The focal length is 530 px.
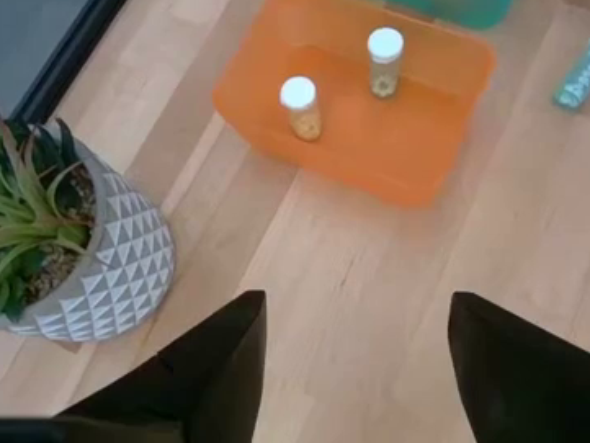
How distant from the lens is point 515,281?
393 millimetres

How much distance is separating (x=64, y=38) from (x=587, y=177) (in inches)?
18.99

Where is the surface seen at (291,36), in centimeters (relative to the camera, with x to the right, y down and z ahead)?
(-0.3, -16.1, 46.4)

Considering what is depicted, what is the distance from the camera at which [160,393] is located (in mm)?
66

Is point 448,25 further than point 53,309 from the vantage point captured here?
Yes

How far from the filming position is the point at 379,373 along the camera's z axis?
0.387m

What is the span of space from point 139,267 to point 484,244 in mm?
258

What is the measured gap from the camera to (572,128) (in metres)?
0.424

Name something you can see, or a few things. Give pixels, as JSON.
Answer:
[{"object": "orange bin", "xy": [409, 178]}]

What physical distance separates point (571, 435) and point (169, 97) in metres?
0.474

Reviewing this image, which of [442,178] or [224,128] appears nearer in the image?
[442,178]

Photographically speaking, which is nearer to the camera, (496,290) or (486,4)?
(496,290)

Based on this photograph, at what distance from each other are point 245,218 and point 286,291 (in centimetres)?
7.2

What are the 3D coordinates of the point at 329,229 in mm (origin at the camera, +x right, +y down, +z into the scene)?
(28, 7, 428)

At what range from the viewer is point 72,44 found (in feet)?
1.666

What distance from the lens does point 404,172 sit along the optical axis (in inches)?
17.06

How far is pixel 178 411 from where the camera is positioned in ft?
0.205

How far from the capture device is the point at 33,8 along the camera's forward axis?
1.678 meters
